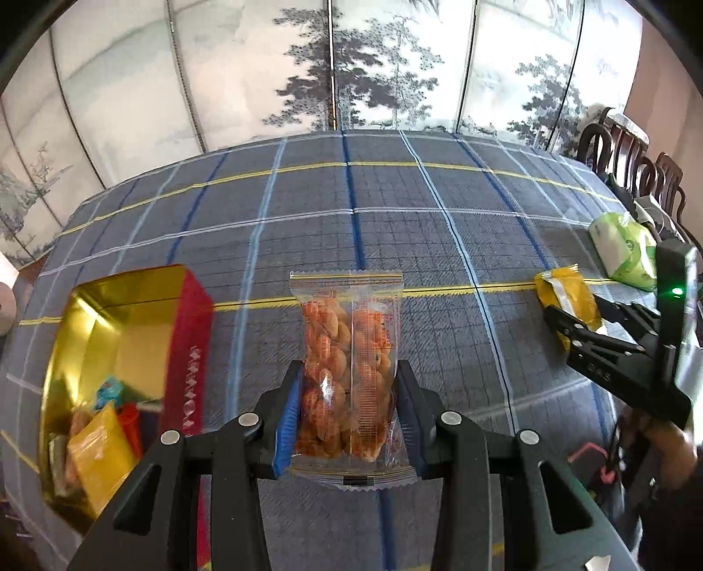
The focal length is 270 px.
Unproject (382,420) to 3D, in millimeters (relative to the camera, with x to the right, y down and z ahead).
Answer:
(12, 47, 96)

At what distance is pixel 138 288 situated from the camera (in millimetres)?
196

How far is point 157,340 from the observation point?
0.648 feet

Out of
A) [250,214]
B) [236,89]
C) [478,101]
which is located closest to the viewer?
[250,214]

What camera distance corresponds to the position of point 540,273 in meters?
0.218

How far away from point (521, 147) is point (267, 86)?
73.8 cm

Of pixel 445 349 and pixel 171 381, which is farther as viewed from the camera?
pixel 445 349

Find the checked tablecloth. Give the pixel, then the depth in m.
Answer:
(395, 198), 0.294 m

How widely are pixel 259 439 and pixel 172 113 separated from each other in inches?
41.08

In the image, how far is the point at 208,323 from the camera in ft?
0.655

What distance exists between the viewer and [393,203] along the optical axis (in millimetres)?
288

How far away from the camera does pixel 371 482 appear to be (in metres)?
0.093

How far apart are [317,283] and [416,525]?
163 mm

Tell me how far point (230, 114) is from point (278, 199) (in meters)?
0.710

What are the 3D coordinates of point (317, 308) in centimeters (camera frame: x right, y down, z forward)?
(-1.4, 0.4, 11.9)

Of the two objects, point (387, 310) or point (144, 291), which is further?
point (144, 291)

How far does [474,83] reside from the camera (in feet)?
2.214

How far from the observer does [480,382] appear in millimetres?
178
